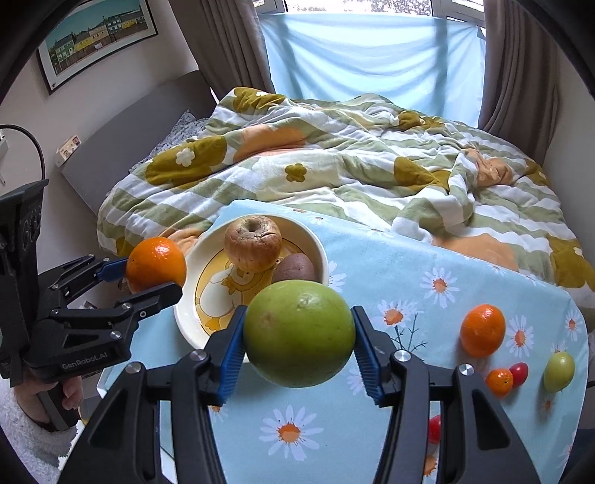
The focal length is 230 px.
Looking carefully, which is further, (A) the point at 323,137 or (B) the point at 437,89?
(B) the point at 437,89

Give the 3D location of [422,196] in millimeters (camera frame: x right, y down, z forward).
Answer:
(286, -133, 457)

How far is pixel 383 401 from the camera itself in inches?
2.48

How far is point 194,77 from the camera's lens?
3.384ft

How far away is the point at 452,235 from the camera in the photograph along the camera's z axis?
0.461 meters

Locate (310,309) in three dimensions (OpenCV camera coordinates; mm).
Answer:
(5, 21, 84)

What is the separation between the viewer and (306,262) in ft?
0.834

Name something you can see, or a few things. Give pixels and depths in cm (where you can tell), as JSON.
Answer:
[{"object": "smaller orange fruit", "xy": [499, 382]}, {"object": "red cherry tomato", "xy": [518, 373]}, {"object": "cream bowl", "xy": [186, 319], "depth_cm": 24.8}, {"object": "mandarin", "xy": [483, 330], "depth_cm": 16.1}, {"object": "bed", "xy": [334, 156], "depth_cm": 64.6}, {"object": "green tomato", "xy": [557, 371]}]

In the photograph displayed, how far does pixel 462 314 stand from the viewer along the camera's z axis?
0.213 m

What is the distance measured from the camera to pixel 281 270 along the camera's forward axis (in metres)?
0.248

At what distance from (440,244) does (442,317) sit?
286 millimetres

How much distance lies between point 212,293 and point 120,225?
72.8cm

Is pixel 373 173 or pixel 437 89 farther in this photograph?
pixel 437 89

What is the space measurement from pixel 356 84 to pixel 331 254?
130.9cm

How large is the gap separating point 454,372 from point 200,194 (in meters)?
0.771

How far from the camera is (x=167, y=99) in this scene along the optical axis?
0.938 meters

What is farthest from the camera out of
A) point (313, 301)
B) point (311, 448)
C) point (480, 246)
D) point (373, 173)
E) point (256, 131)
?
point (256, 131)

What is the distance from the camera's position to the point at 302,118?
27.99 inches
